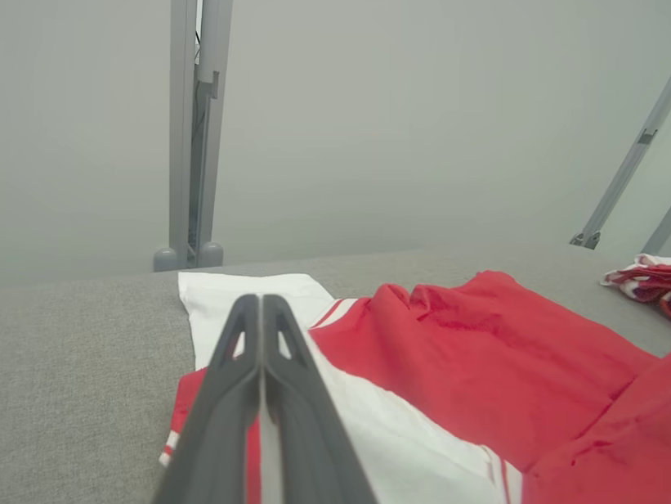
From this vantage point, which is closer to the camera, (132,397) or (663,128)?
(132,397)

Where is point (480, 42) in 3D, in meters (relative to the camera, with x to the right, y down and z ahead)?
(0.230, -0.334, 0.699)

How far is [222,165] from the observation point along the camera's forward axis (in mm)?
593

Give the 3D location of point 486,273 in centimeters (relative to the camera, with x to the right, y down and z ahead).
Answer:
(14.1, 2.1, 40.4)

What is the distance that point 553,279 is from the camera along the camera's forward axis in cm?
47.6

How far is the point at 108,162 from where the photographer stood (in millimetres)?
497

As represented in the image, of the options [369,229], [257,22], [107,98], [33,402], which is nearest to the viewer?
[33,402]

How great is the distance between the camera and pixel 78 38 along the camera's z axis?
0.422 meters

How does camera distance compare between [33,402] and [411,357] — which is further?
[411,357]

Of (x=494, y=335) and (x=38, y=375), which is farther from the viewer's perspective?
(x=494, y=335)

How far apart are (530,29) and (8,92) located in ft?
2.569

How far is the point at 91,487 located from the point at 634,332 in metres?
0.454

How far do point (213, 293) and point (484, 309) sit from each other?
0.689 ft

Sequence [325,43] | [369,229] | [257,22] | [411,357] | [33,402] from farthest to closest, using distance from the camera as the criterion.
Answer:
[369,229] > [325,43] > [257,22] > [411,357] > [33,402]

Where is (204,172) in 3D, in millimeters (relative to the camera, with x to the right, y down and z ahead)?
(-194, -120, 583)

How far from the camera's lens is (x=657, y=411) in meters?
0.268

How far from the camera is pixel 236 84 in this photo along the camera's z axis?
0.548 metres

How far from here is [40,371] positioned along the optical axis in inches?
8.09

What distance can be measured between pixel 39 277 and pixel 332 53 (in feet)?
1.745

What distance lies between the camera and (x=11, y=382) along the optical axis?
0.194 metres

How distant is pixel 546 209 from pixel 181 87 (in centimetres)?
85.2

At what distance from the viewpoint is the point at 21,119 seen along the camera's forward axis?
42.4 centimetres

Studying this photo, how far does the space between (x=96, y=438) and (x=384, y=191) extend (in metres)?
0.652
